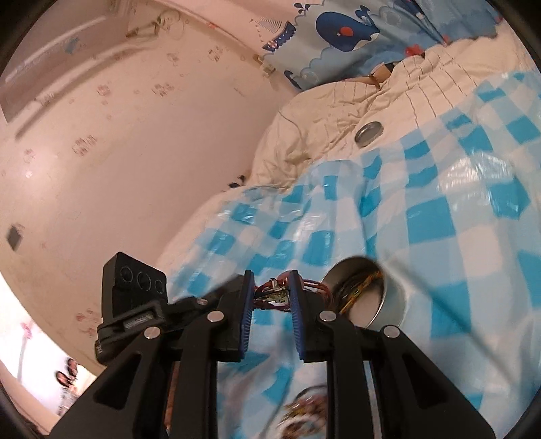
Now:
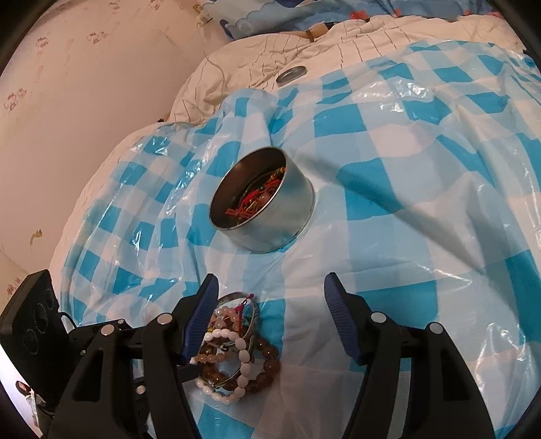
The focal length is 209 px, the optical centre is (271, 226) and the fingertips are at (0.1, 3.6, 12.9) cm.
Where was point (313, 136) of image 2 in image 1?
[407, 242]
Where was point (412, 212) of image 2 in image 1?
[481, 339]
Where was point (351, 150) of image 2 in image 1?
[442, 265]
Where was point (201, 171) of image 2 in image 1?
[295, 256]
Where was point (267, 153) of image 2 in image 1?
[364, 261]
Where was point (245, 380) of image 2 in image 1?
out of view
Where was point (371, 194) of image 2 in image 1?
[454, 314]
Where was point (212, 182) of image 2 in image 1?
[308, 271]
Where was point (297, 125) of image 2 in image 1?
[389, 216]
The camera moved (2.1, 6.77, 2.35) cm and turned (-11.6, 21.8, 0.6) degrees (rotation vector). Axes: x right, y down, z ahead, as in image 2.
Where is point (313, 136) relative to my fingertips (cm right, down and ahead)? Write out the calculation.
Match in image 1: (407, 242)
Lens distortion: too large to triangulate
Depth ≈ 20.3 cm
Right of the camera ≈ 4.4 cm
Down from the camera ≈ -9.4 cm
Offset = (right, down, depth) - fingertips = (4.4, -9.4, 20.3) - (0.1, 3.6, 12.9) = (4.3, -13.0, 7.4) cm
Between the fingers? no
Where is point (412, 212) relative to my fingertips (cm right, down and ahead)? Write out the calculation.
Match in image 1: (481, 339)
Lens distortion: too large to triangulate
Depth ≈ 11.2 cm
Right of the camera ≈ 9.1 cm
Down from the camera ≈ -0.9 cm
Offset = (right, down, depth) - fingertips = (9.1, -0.9, 11.2) - (0.1, 3.6, 12.9) = (9.0, -4.5, -1.7) cm
Between the fingers? no
